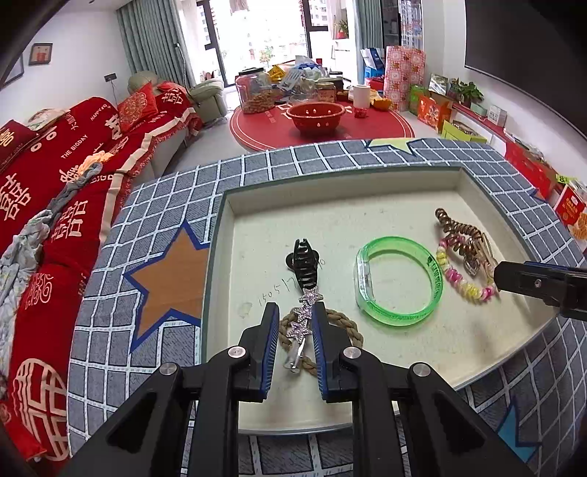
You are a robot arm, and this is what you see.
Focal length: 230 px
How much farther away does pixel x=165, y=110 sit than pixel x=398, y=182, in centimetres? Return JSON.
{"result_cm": 111.6}
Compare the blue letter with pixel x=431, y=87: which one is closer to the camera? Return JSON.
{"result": null}
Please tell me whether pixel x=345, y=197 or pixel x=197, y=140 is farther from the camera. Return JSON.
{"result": "pixel x=197, y=140"}
